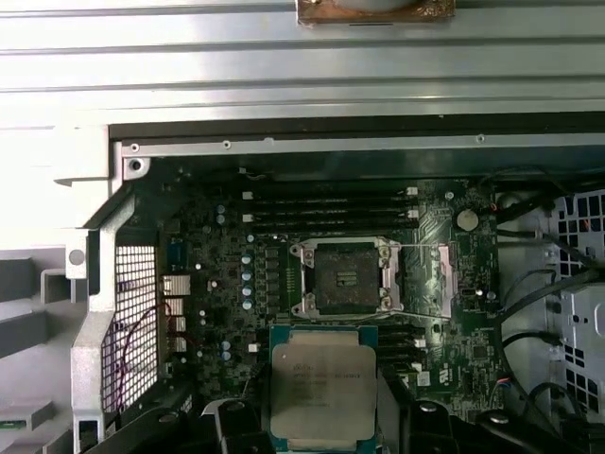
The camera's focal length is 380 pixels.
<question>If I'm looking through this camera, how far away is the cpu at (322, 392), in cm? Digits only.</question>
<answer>15.1</answer>
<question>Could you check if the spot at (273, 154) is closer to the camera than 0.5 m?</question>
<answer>Yes</answer>
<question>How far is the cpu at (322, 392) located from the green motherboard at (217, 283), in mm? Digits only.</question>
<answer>207</answer>
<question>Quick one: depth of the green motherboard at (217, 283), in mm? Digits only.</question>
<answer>339</answer>
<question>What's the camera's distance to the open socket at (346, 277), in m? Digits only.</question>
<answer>0.346</answer>
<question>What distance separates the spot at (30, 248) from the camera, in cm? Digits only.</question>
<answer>36.8</answer>
